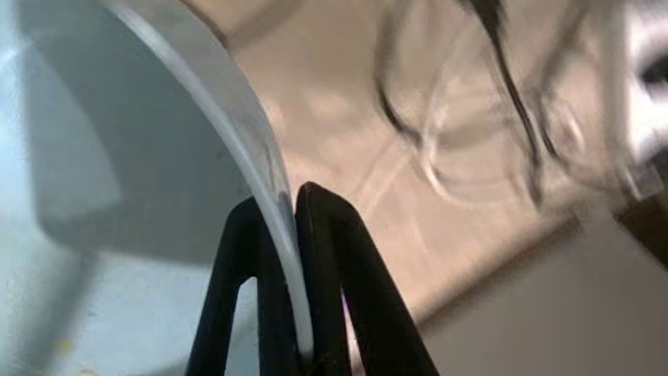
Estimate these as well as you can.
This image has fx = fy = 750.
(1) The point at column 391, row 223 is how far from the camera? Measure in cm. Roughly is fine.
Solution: about 68cm
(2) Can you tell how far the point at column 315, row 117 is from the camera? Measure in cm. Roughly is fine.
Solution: about 60cm
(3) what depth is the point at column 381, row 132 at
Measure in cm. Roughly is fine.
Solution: about 63cm
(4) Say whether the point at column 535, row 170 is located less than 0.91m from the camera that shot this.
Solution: yes
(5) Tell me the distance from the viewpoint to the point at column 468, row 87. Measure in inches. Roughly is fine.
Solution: about 25in
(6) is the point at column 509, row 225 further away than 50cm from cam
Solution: yes
